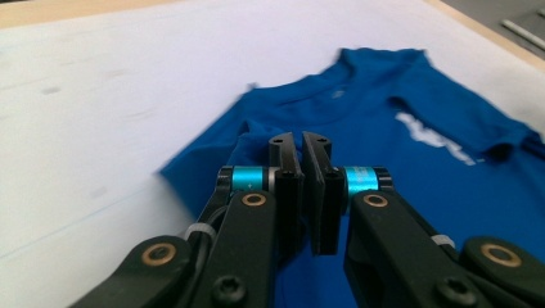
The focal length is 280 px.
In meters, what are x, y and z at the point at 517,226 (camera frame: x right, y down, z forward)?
(0.187, 0.056, 0.212)

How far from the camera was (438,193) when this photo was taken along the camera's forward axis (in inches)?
8.53

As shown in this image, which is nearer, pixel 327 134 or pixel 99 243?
pixel 99 243

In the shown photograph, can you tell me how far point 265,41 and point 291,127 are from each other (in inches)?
4.95

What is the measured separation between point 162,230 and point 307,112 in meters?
0.144

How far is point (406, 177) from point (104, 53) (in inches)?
10.85

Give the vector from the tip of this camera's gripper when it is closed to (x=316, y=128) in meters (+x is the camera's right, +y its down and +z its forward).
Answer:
(0.026, -0.023, 0.118)

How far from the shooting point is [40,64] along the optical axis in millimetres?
222

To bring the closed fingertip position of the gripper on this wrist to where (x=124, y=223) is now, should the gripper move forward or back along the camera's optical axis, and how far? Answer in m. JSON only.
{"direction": "forward", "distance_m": 0.050}

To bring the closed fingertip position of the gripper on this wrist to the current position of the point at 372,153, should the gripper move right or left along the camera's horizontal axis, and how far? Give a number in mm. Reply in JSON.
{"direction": "right", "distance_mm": 71}

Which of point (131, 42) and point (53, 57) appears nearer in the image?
point (53, 57)

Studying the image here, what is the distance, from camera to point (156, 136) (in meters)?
0.201

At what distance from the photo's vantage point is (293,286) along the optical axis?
0.515ft

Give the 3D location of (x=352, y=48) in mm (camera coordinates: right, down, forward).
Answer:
(93, -124, 324)

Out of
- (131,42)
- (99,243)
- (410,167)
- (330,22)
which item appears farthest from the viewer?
(330,22)

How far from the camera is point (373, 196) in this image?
75 millimetres

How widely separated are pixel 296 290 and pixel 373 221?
0.110 m

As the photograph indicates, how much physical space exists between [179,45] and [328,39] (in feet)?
0.555

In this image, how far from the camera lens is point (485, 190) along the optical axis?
228 mm

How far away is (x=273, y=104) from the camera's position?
0.762ft

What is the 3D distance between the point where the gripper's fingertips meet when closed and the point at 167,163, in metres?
0.110

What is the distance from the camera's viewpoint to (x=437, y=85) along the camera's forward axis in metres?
0.297

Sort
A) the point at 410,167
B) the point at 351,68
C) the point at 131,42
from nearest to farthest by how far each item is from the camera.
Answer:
the point at 410,167 < the point at 131,42 < the point at 351,68

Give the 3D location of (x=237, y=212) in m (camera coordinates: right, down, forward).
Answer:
(-0.009, 0.014, 0.068)

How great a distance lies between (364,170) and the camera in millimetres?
93

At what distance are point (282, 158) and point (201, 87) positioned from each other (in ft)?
0.545
